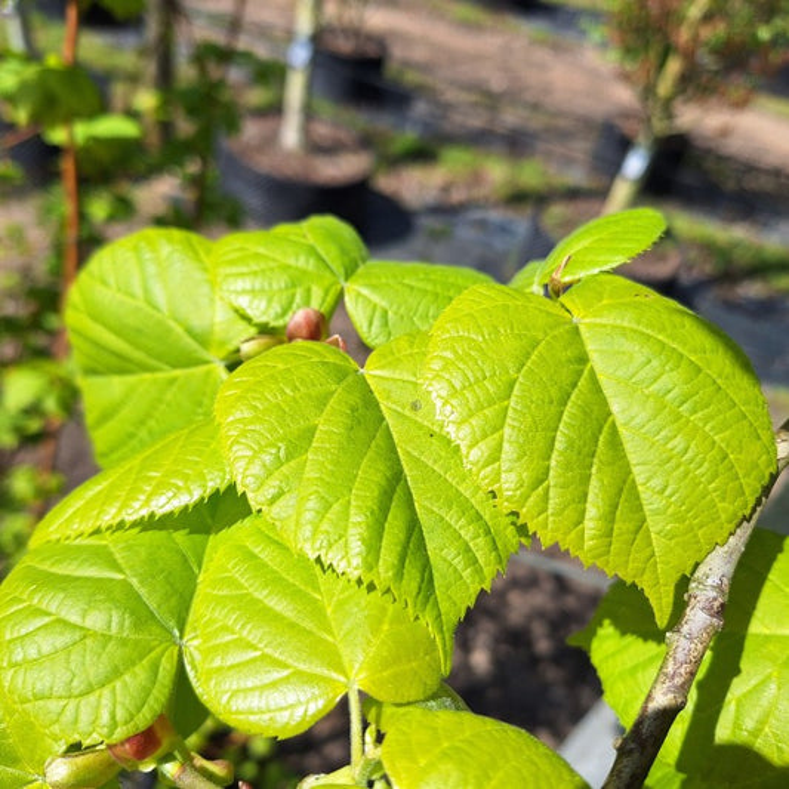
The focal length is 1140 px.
will need to grip the green leaf at (604, 424), how wide is it
Roughly is fine. -> 8cm
What's the spatial distance between the green leaf at (604, 424) and the small green stem at (356, 730)? Roughly is fine. -> 8cm
